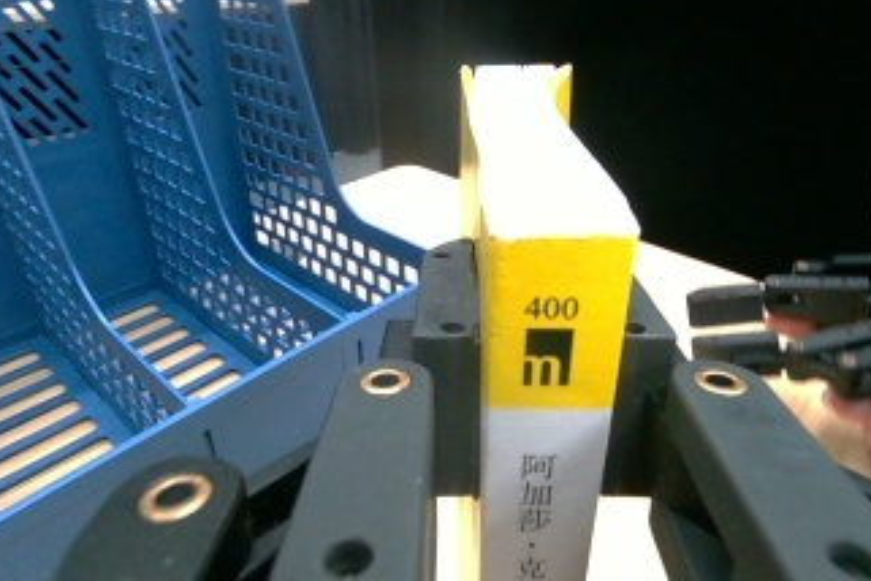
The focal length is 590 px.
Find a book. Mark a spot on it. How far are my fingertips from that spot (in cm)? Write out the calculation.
Where the fingertips would meet: pixel (509, 294), depth ≈ 11.4 cm
Book: pixel (549, 218), depth ≈ 6.8 cm
Ahead = object depth - fingertip depth = 6.8 - 11.4 = -4.6 cm
Right of the fingertips ≈ 0.1 cm
Down from the fingertips ≈ -1.2 cm
Distance = sqrt(ahead^2 + right^2 + down^2) = sqrt((-4.6)^2 + 0.1^2 + (-1.2)^2) = 4.8 cm
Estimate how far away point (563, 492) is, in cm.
8.2
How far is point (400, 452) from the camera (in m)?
0.060
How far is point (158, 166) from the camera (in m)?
0.387
